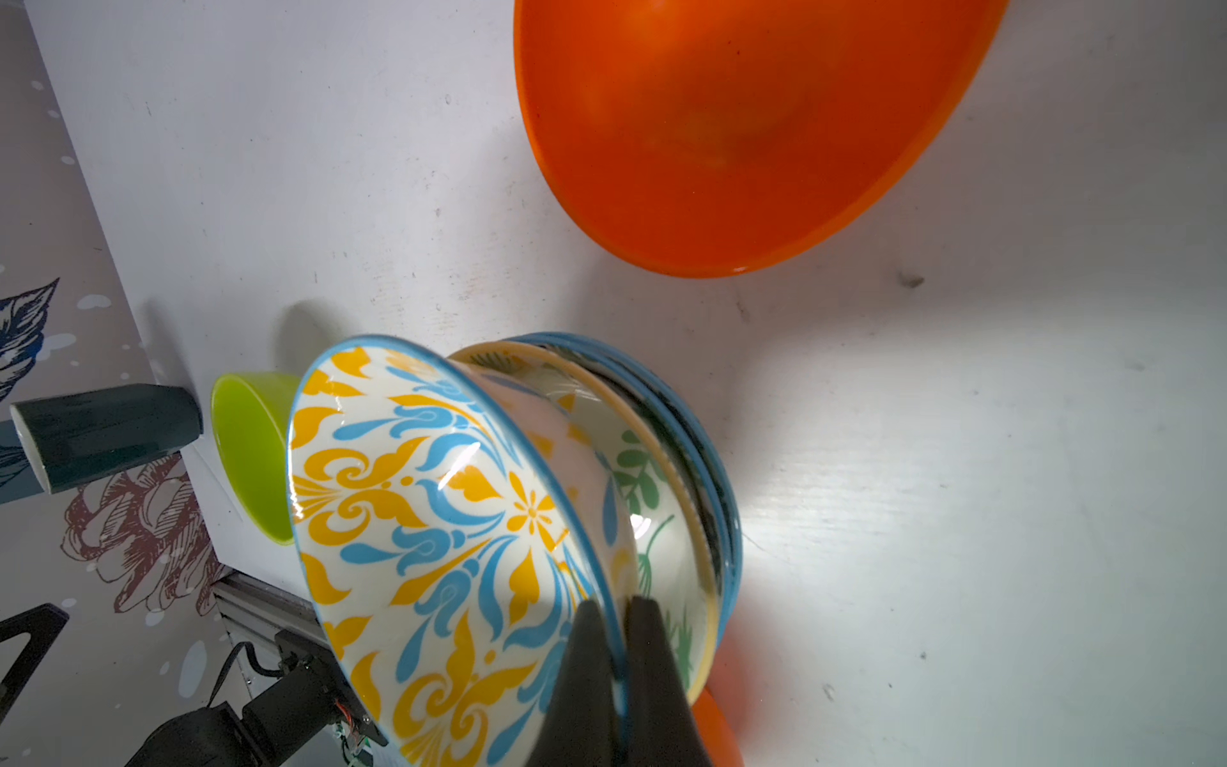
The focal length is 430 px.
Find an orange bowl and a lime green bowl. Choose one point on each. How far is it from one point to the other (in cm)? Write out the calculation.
Orange bowl: pixel (726, 123), depth: about 14.1 cm
Lime green bowl: pixel (245, 443), depth: about 30.7 cm
Offset across the image: about 32.4 cm
Depth offset = 30.7 - 14.1 = 16.6 cm
Total distance = sqrt(offset across the image^2 + depth offset^2) = sqrt(32.4^2 + 16.6^2) = 36.4 cm
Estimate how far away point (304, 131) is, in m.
0.269
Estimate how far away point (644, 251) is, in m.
0.118
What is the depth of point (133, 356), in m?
0.556
